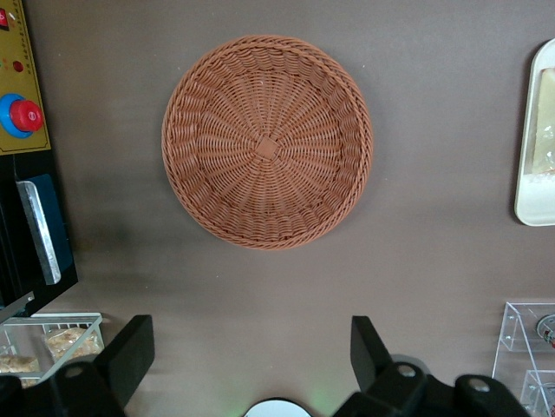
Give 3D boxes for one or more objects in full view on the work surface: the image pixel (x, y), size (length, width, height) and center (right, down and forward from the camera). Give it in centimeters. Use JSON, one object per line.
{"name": "brown wicker basket", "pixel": [267, 141], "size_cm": [28.1, 28.0, 5.8], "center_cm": [-1.5, -8.6, 48.8]}

